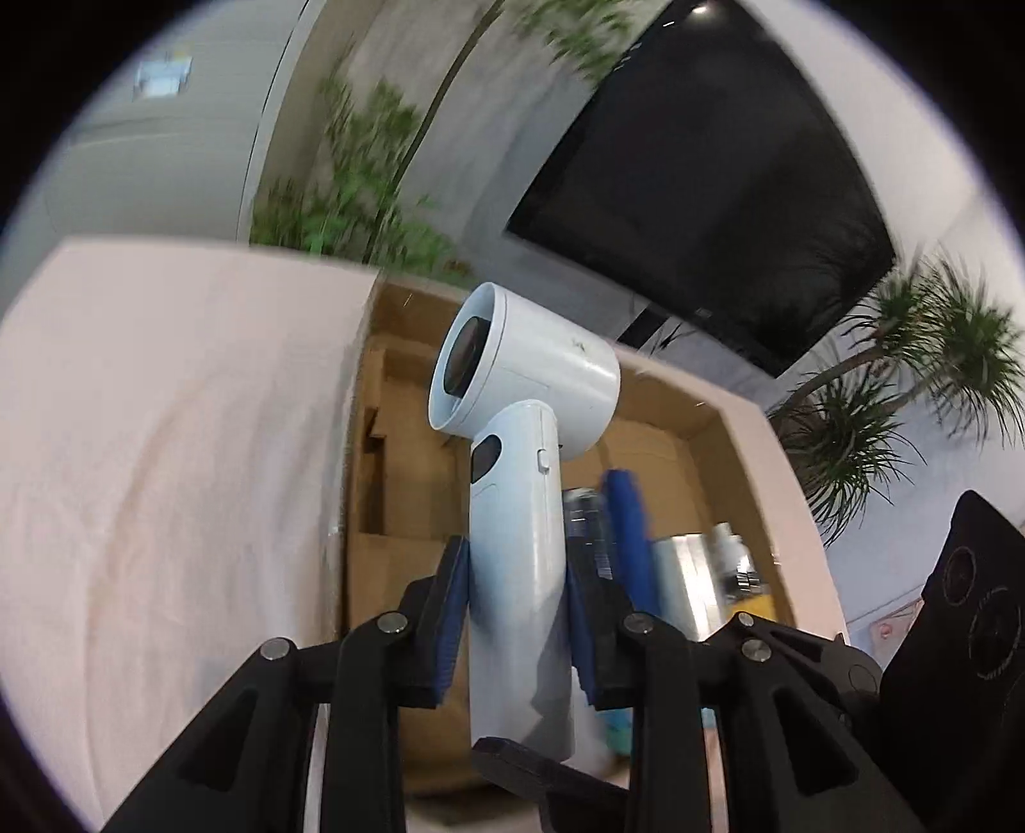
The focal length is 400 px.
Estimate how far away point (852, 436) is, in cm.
101.7
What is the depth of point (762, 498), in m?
0.581
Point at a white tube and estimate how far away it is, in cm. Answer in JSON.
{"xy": [521, 678], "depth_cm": 9.1}
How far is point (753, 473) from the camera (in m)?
0.611
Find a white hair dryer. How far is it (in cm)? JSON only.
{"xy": [524, 383], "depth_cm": 13.6}
